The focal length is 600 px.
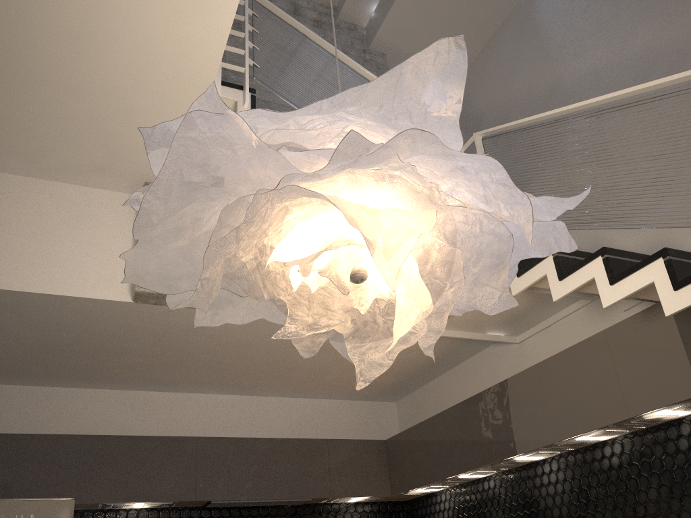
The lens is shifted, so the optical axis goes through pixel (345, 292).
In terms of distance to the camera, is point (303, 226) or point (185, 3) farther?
point (185, 3)

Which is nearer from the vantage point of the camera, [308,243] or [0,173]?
[308,243]

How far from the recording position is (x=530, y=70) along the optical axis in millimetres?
4981

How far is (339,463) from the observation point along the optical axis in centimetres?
552

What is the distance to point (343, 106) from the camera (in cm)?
107

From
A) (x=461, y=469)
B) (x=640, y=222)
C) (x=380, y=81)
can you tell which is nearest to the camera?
(x=380, y=81)

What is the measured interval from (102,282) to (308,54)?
77.4 inches

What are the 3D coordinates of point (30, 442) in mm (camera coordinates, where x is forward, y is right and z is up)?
(4594, -2420, -1156)

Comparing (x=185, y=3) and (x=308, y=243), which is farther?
(x=185, y=3)

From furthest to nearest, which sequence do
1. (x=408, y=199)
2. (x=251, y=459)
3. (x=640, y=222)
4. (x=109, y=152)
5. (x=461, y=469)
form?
(x=251, y=459), (x=461, y=469), (x=109, y=152), (x=640, y=222), (x=408, y=199)

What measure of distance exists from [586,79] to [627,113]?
5.94 feet

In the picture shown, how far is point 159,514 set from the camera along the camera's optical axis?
16.6ft

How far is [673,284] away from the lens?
2506mm

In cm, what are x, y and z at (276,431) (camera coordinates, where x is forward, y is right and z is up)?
(578, -67, -135)

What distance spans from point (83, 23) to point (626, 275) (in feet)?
9.31

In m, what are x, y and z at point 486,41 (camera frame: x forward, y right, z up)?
(5.60, 1.32, 2.35)

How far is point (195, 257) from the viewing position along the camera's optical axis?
57.9 inches

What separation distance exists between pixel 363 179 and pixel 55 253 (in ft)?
10.0

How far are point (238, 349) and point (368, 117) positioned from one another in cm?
370

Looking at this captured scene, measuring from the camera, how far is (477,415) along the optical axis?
14.9ft

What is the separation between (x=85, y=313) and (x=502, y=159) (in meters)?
2.82

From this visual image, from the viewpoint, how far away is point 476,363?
5207 millimetres

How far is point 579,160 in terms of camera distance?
9.92 feet
